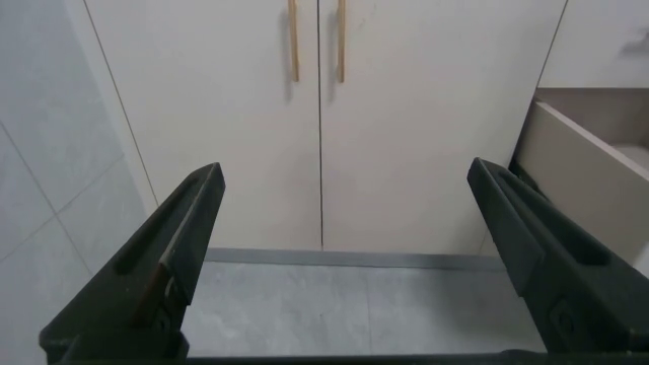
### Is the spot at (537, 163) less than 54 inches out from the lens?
yes

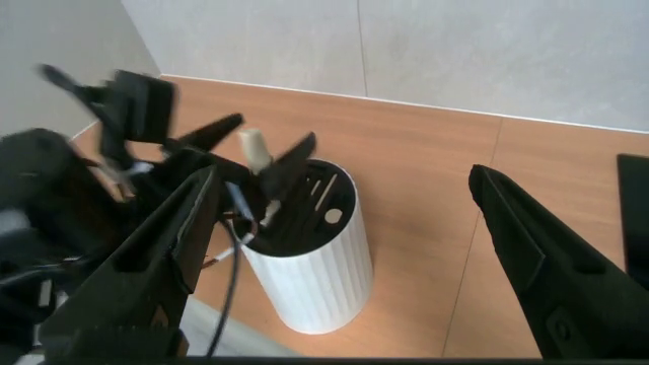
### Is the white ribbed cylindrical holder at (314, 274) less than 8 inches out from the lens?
no

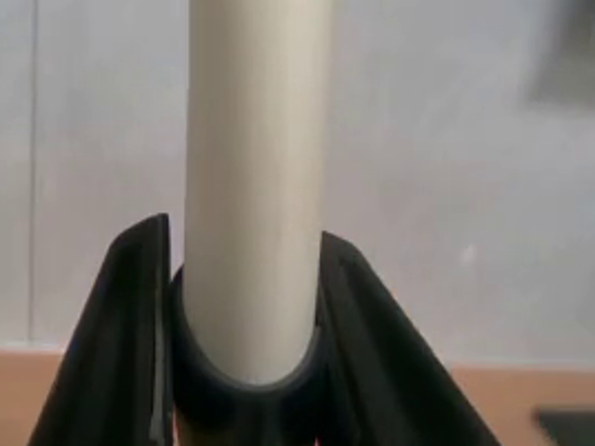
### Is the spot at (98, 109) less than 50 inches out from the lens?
yes

